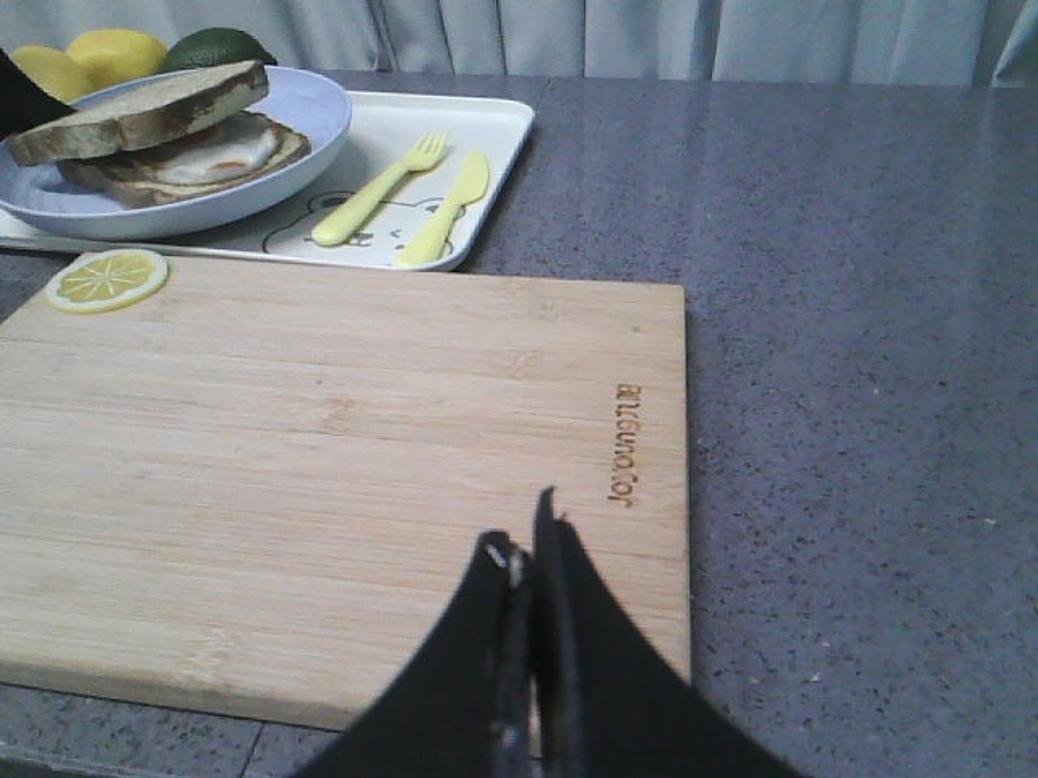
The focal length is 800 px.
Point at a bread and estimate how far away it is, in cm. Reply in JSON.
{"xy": [141, 179], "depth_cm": 47.6}
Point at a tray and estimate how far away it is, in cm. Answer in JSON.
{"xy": [492, 125], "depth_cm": 62.0}
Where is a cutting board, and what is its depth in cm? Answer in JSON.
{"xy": [261, 461], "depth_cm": 31.2}
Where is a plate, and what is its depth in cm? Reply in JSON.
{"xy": [304, 101], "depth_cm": 57.5}
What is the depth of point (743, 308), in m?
0.418
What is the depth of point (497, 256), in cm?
46.8
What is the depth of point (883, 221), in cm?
49.0
